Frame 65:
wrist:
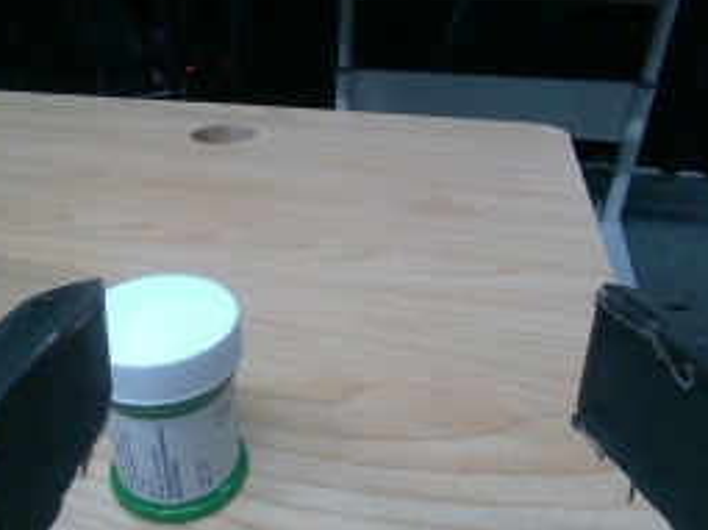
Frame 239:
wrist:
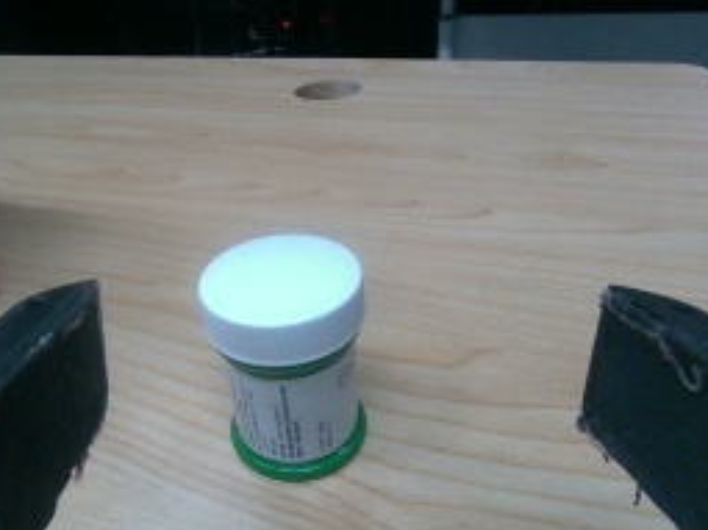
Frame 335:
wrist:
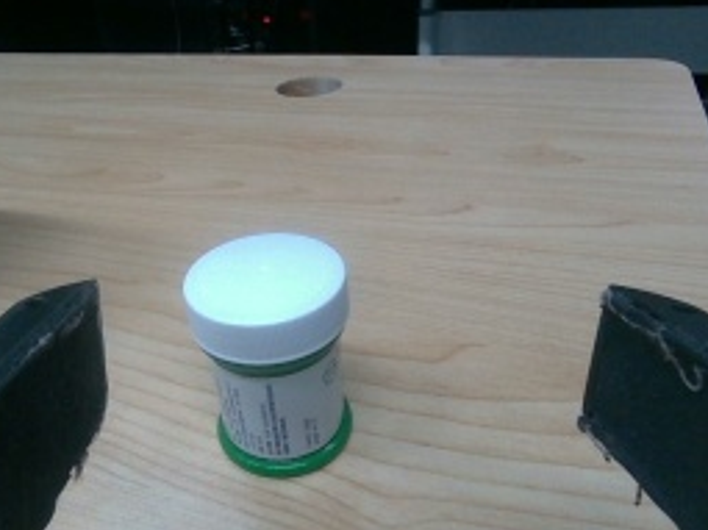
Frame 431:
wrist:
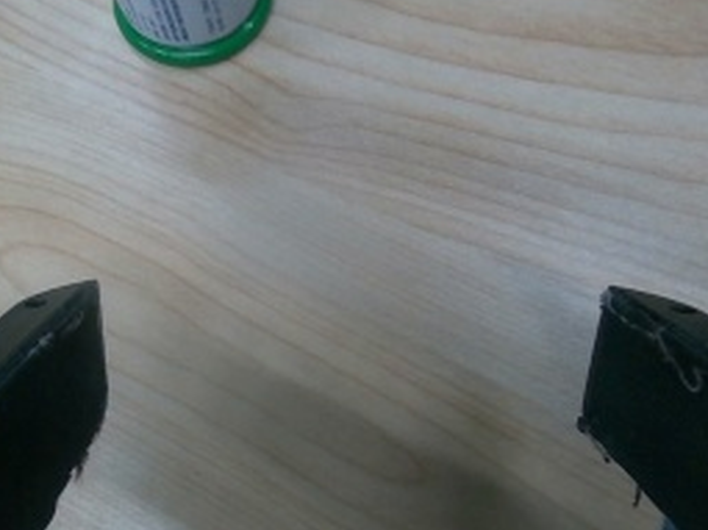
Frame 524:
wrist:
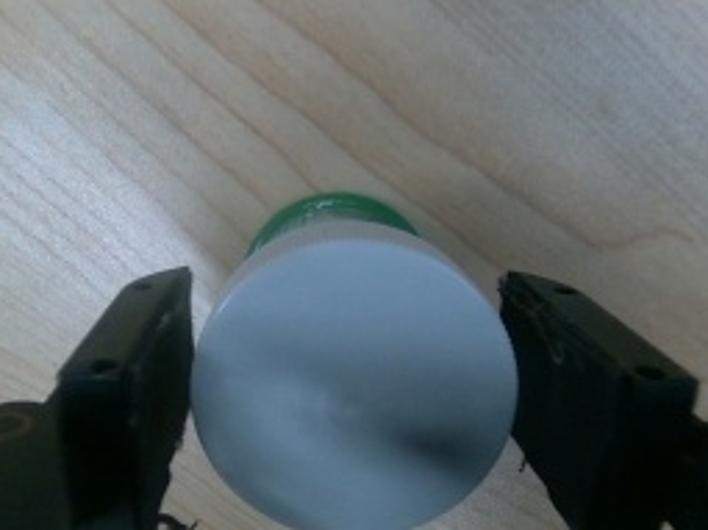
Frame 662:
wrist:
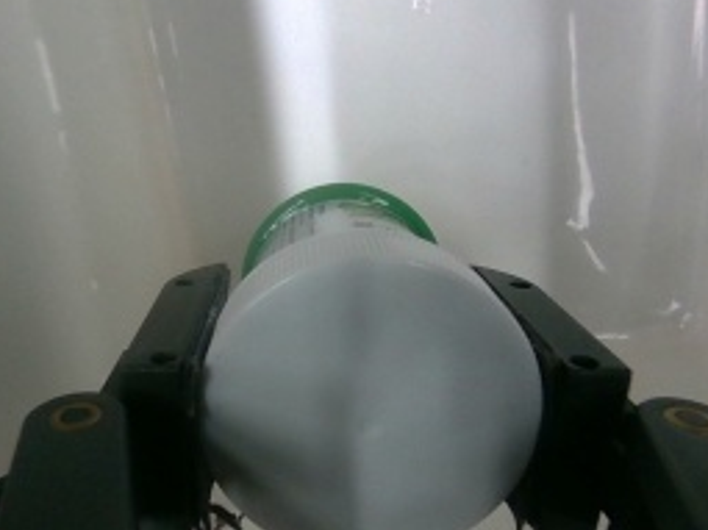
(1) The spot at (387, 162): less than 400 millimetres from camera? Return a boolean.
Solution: true
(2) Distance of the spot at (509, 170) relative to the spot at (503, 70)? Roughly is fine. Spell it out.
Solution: twenty-eight millimetres
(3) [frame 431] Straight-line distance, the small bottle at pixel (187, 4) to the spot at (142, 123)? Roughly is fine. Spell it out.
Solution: twenty-nine millimetres
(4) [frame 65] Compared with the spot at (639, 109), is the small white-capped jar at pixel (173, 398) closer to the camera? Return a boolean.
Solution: true
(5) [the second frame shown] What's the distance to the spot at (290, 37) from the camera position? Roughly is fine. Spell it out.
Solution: one thousand eight hundred fifty-nine millimetres
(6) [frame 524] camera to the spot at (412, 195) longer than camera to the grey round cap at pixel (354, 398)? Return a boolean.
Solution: true
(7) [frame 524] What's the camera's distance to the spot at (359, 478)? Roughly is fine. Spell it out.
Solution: sixty-four millimetres
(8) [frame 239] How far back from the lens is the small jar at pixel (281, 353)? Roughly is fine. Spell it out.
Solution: one hundred thirty-five millimetres
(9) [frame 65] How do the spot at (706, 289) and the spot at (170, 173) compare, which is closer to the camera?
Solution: the spot at (170, 173)
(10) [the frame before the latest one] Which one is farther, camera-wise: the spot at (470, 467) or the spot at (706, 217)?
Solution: the spot at (706, 217)
